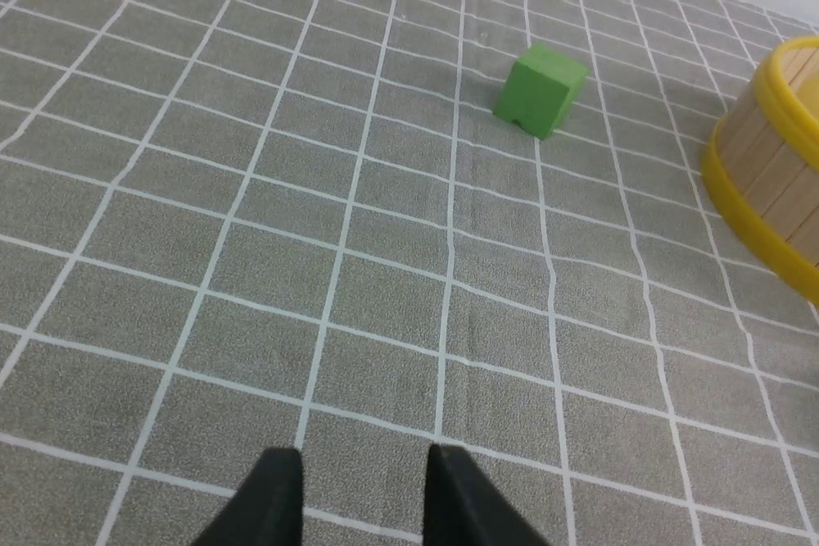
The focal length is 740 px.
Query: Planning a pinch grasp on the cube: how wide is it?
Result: About 4 cm.
